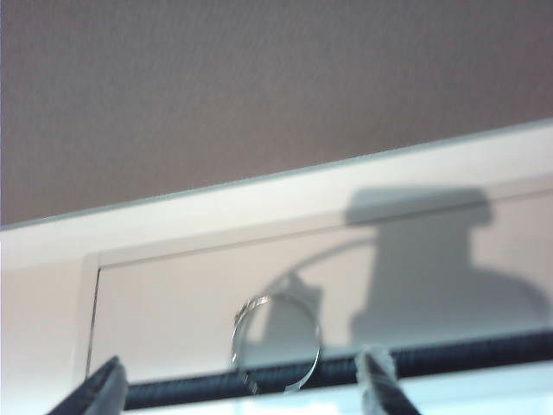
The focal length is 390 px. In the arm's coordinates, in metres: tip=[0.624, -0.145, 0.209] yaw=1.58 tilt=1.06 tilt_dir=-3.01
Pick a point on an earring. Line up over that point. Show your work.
Earring: pixel (277, 341)
Spot straight below the gripper: (323, 396)
Gap right in the image: about -0.028 m
Gap up in the image: about 0.030 m
Image right, in the arm's axes = (cos(yaw), sin(yaw)) = (cos(1.58), sin(1.58)) = (-0.009, 1.000)
Image up, in the arm's axes = (-sin(yaw), cos(yaw)) = (-1.000, -0.009)
Move = gap right * image right + gap up * image up = -0.028 * (-0.009, 1.000) + 0.030 * (-1.000, -0.009) = (-0.030, -0.028) m
Goal = tip + move = (0.624, -0.145) + (-0.030, -0.028) = (0.594, -0.173) m
Distance to move = sqrt((-0.030)^2 + (-0.028)^2) = 0.041 m
Already lined up (within 0.02 m)? 0.041 >= 0.02, so no
